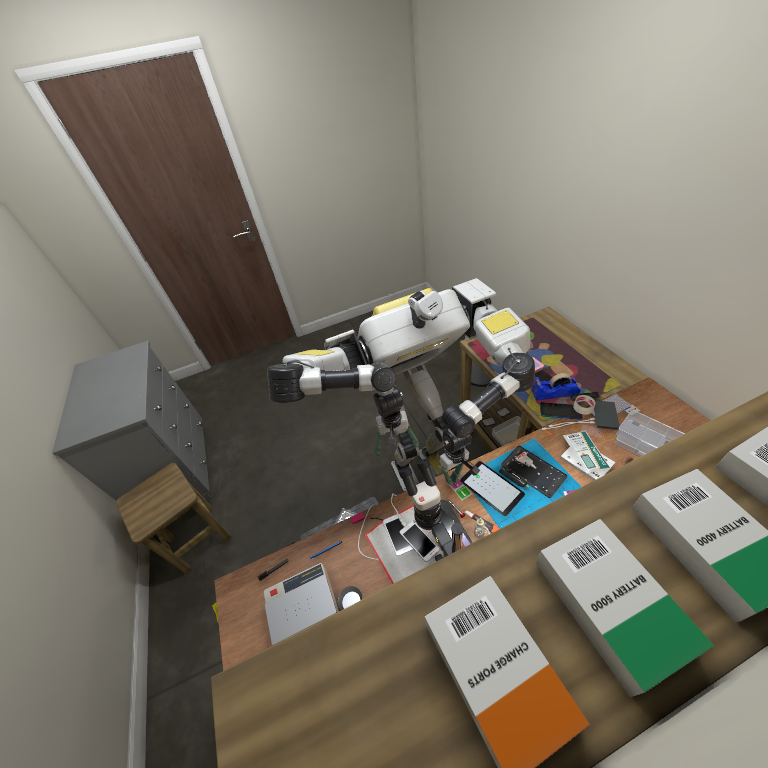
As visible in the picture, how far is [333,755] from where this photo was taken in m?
0.478

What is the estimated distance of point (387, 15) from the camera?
2.331m

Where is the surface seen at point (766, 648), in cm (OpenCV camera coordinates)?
(48.7, 33.7, 48.9)

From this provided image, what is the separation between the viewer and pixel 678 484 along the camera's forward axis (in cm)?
61.1

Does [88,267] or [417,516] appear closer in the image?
[417,516]

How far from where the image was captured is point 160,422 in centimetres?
205.5

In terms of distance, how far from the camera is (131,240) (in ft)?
8.283

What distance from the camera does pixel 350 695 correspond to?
0.517 metres

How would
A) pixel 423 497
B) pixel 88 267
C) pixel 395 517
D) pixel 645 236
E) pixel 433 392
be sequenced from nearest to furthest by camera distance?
pixel 423 497 → pixel 395 517 → pixel 645 236 → pixel 433 392 → pixel 88 267

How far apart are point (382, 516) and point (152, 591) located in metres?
1.543

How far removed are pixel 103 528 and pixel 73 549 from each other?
0.258 metres

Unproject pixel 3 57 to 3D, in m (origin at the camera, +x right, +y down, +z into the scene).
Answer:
(-1.838, -1.577, 1.855)

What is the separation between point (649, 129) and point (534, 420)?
1.138 metres

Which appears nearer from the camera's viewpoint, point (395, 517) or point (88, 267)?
point (395, 517)

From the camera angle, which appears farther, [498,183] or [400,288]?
[400,288]

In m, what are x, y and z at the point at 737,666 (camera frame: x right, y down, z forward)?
(0.451, 0.360, 0.490)

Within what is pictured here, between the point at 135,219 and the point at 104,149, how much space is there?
392mm

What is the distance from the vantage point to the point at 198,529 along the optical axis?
2294 millimetres

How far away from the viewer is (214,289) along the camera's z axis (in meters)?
2.950

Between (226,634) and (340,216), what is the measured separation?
2744mm

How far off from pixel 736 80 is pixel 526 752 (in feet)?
5.524

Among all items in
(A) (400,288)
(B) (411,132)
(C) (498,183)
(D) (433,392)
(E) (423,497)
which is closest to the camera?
(E) (423,497)

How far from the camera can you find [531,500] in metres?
1.384
